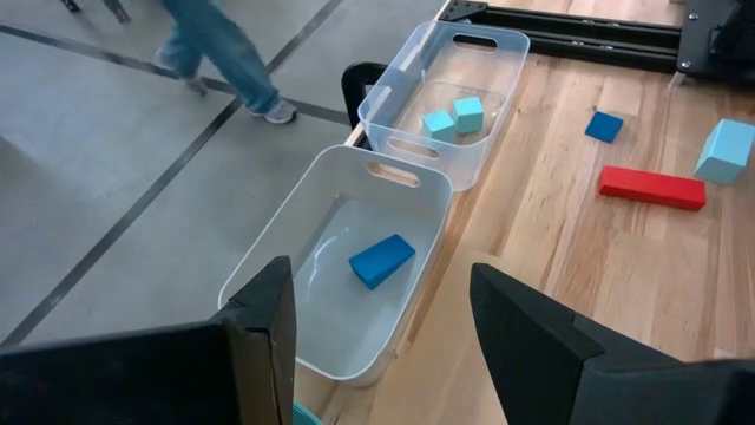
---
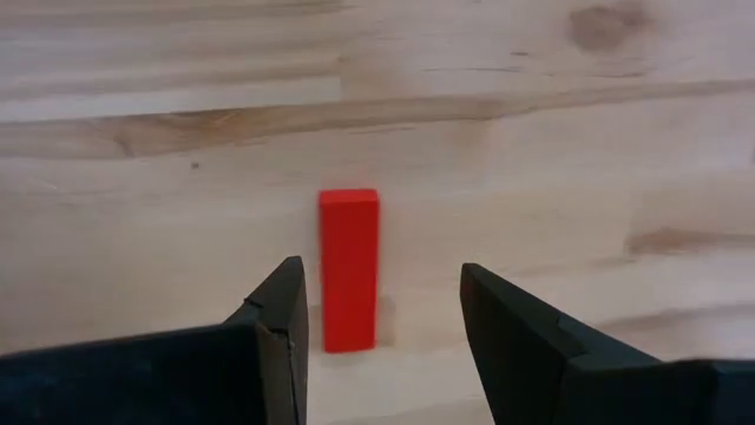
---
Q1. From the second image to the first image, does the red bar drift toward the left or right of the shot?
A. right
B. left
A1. A. right

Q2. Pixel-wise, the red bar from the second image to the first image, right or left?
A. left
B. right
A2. B. right

